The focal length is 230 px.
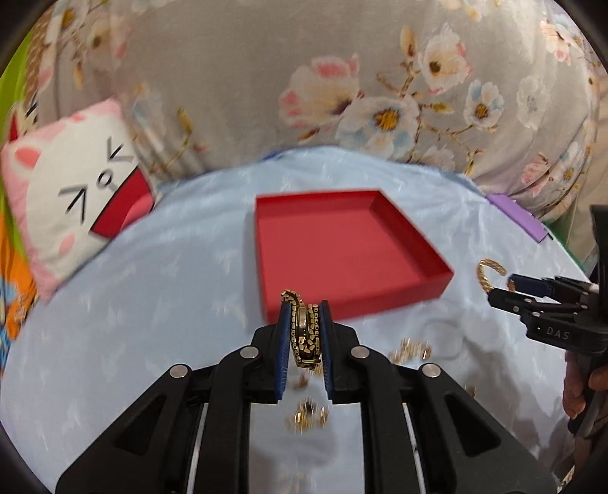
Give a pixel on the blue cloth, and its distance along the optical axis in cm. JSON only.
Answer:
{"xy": [152, 304], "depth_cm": 26.1}

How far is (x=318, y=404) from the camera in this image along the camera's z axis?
0.18 metres

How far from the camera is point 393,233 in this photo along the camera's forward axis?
39.9cm

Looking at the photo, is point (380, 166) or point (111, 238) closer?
point (111, 238)

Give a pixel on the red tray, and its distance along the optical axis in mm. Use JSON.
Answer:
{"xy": [342, 243], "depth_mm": 375}

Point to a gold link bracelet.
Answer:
(304, 334)

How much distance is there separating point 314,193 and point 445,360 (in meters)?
0.34

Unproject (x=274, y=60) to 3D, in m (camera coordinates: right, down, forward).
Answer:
(-0.059, -0.375, 0.358)

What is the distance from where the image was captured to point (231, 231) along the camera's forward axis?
393 millimetres

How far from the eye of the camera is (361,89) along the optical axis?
42.3 cm

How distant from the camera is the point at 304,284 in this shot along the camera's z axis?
0.31 metres

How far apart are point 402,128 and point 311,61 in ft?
0.93

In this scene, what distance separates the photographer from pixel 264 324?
0.26 meters

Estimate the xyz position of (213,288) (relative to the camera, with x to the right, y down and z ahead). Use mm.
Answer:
(-122, 57, 294)

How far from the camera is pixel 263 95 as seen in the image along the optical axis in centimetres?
42.0

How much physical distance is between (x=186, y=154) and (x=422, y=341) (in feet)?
1.97

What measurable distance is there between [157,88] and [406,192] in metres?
0.62

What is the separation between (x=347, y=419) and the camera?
172 millimetres

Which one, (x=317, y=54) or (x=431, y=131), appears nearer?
(x=317, y=54)

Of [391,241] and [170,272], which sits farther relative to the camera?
[391,241]
